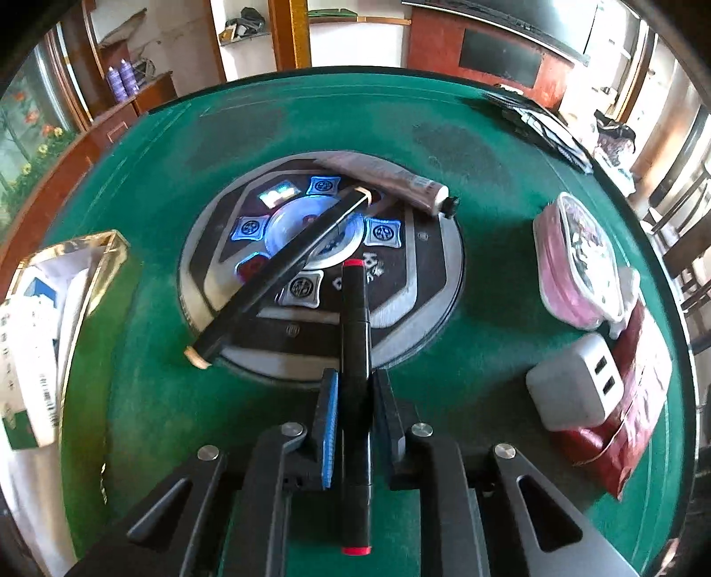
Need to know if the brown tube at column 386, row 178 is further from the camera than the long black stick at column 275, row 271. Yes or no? yes
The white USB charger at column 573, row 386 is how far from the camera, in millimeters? 94mm
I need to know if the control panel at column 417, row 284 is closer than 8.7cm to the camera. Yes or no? no
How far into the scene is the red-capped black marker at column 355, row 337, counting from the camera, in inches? 5.1in
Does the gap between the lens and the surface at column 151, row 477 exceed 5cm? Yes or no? yes
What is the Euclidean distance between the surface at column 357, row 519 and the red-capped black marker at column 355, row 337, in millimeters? 85mm
